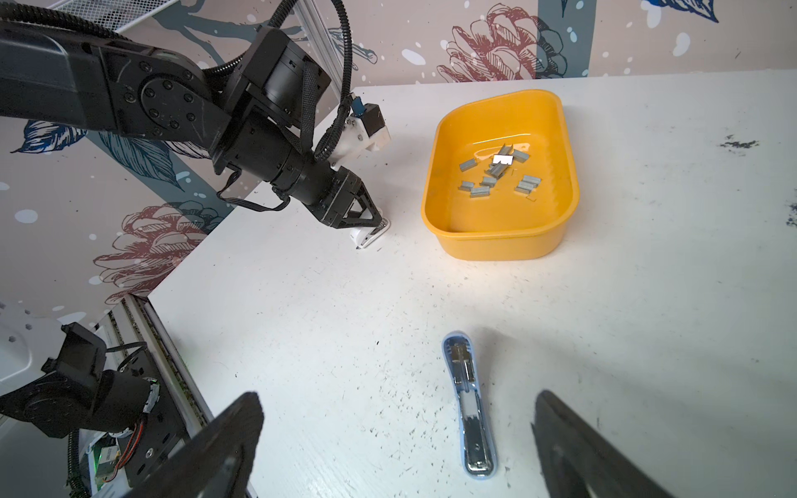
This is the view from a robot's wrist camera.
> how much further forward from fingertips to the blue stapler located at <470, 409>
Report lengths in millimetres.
About 105 mm.
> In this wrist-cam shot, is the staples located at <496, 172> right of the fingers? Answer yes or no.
Yes.
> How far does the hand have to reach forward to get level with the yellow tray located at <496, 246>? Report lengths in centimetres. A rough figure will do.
About 20 cm.
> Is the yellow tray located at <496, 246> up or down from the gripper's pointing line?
Down.
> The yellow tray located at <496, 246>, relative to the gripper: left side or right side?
Right.
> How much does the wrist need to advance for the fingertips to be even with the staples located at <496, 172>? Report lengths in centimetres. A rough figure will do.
About 34 cm.
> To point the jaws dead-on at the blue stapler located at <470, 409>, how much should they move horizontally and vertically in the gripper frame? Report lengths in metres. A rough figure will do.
0.07 m to the right / 0.16 m down.
